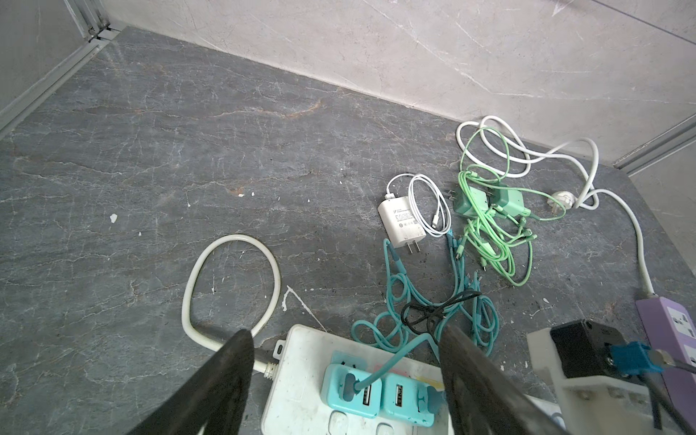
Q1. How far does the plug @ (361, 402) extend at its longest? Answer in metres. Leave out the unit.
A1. 0.045

